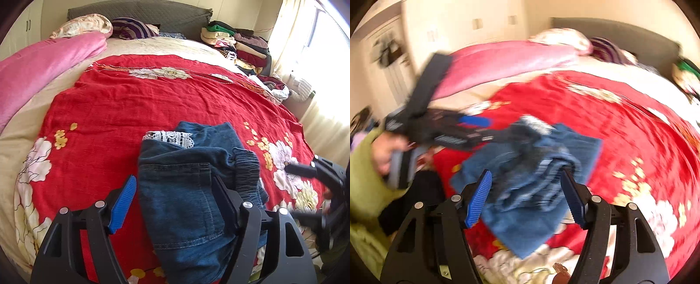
camera range to the blue denim pants at 185,186: 14 centimetres
camera-to-spot at 242,138 distance: 27 centimetres
camera-to-red flowered bedspread at 131,104 distance: 26 centimetres
true distance the blue denim pants at 185,186 to the red flowered bedspread at 131,104: 20 centimetres
the spot at 267,129 depth beyond the spot at 154,212: 20 centimetres
